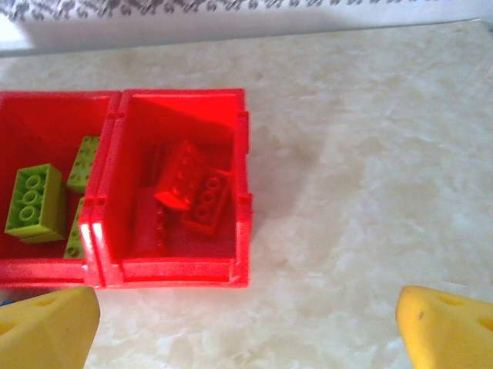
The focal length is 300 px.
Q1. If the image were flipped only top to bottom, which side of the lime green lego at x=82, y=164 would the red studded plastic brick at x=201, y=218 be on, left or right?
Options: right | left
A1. right

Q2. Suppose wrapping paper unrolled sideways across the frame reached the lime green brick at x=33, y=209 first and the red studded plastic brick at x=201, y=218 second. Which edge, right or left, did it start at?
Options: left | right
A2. left

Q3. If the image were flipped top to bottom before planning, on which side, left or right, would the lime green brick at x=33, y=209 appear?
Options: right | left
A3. left

